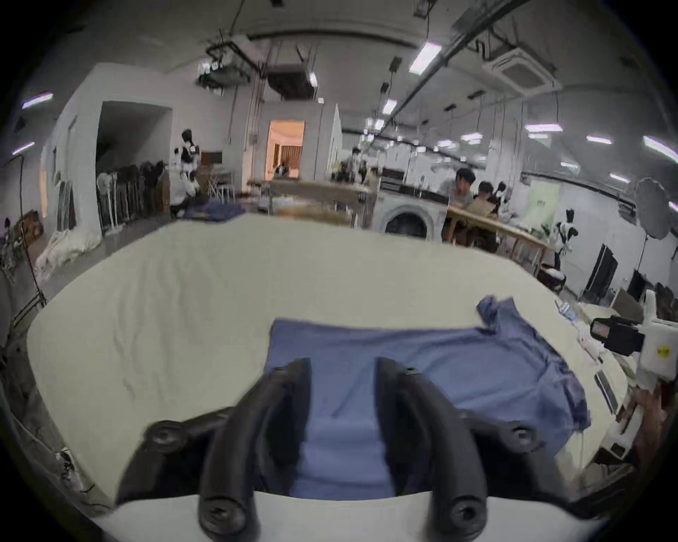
1. For this image, is the camera closer to the point at (477, 269) or not, when compared with the point at (342, 224)?
1: No
2: Yes
2: Yes
2. Tell me how far into the scene the point at (307, 114) sits, measured from the camera.
1: 4720 mm
2: 3267 mm
3: 2261 mm
1: 4720 mm
3. Determine whether the point at (309, 112) or the point at (493, 388) is closer to the camera.
1: the point at (493, 388)
2: the point at (309, 112)
1: the point at (493, 388)
4. the depth at the point at (509, 291)?
1: 593 mm
2: 144 mm
3: 293 mm
1: 593 mm
5. i need the depth for the point at (389, 324)
1: 593 mm
2: 950 mm
3: 370 mm
4: 231 mm
3: 370 mm
